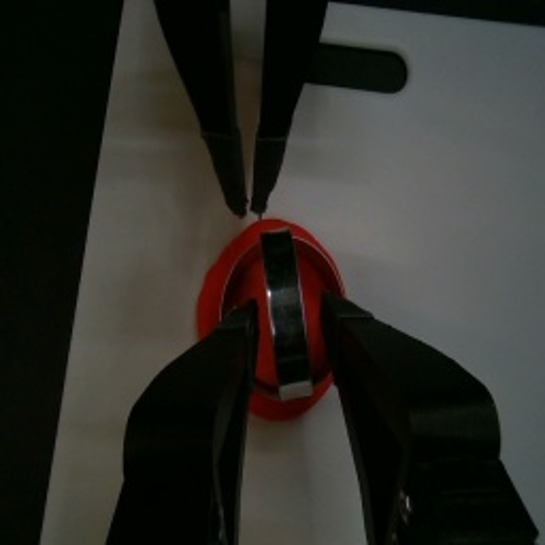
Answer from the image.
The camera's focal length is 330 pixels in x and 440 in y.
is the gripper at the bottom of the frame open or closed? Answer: It's partly open, with its two fingers spread apart.
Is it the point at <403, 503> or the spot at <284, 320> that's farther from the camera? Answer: The spot at <284, 320>
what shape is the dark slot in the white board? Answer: It's a long slot with a rounded end.
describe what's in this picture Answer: Black gripper fingers reach in from the bottom around a round metal tool with a strap handle sitting on something red on a white board, with a second pair of black fingers at the top.
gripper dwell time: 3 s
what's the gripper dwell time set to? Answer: 3 s
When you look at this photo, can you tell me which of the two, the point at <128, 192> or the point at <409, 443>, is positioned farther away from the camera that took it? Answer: The point at <128, 192>
